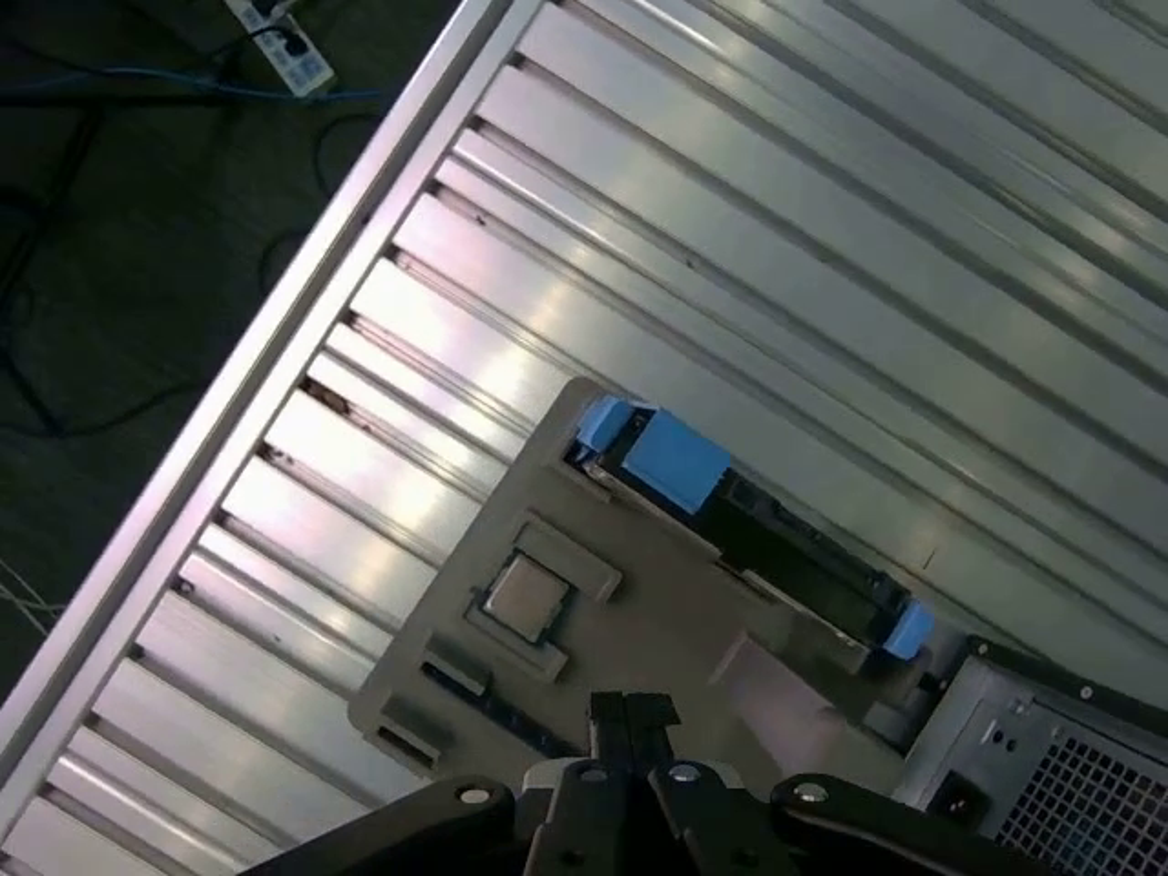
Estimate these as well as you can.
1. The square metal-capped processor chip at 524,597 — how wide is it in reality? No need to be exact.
Looks like 3 centimeters.
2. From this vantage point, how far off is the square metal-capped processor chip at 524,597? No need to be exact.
35 centimeters.
